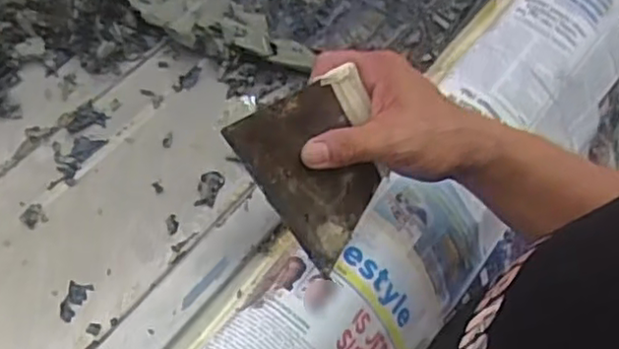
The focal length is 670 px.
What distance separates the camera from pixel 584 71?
0.709 m

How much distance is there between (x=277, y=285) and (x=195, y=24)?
0.247 m

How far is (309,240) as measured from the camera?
47.0cm

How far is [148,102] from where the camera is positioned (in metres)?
0.571

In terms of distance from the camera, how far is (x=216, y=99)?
592 mm

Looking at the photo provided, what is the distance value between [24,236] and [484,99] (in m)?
0.413

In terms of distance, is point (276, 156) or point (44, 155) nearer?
point (276, 156)

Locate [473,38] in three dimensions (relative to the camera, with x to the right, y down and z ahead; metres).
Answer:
(0.159, -0.131, 0.691)

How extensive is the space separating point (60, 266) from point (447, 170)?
28.5 centimetres

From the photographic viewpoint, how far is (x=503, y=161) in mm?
472

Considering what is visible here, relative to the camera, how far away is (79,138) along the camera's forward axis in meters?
0.537

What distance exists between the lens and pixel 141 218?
0.512 metres

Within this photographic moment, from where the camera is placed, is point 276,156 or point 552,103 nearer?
point 276,156

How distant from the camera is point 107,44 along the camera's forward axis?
22.74 inches

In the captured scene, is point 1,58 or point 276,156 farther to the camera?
point 1,58

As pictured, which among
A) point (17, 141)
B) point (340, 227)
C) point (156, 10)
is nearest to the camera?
point (340, 227)

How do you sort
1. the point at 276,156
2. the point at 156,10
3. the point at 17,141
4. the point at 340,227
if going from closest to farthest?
1. the point at 276,156
2. the point at 340,227
3. the point at 17,141
4. the point at 156,10

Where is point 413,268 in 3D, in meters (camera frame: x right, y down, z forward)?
(0.083, 0.076, 0.543)

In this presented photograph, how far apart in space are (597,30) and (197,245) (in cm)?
47.9

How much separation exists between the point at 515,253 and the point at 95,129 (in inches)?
16.06

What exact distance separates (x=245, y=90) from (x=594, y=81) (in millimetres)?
367

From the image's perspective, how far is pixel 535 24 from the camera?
0.706 m

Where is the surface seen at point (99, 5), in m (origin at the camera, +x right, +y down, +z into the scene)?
(-0.190, -0.153, 0.606)
